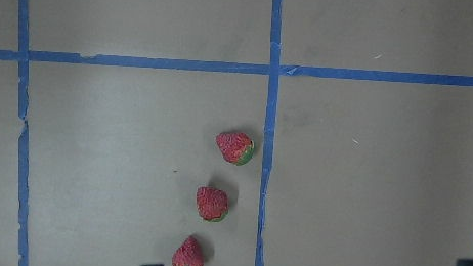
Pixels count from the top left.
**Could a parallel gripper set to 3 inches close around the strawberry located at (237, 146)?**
Yes.

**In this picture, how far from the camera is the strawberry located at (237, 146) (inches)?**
Roughly 17.9 inches.

